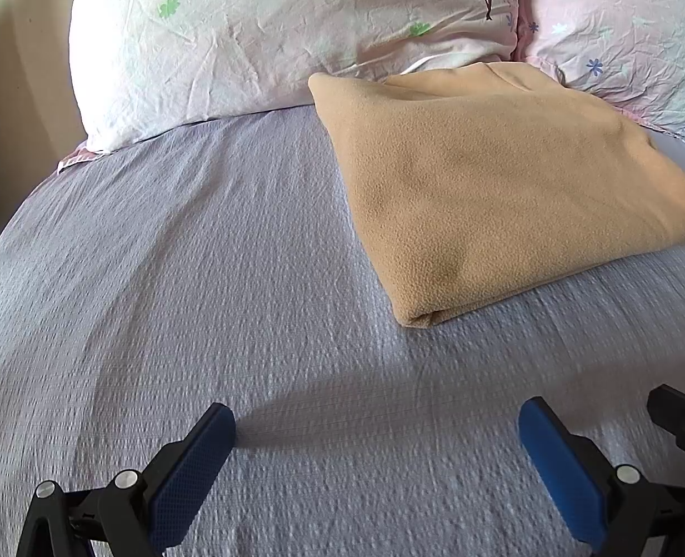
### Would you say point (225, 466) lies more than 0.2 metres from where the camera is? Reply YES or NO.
NO

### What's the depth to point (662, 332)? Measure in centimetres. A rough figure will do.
It's about 11 centimetres away.

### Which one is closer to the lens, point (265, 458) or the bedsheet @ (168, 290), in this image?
Point (265, 458), I think.

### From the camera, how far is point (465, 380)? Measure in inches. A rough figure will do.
It's roughly 5 inches from the lens.

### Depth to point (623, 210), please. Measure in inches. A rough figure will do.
5 inches or so.

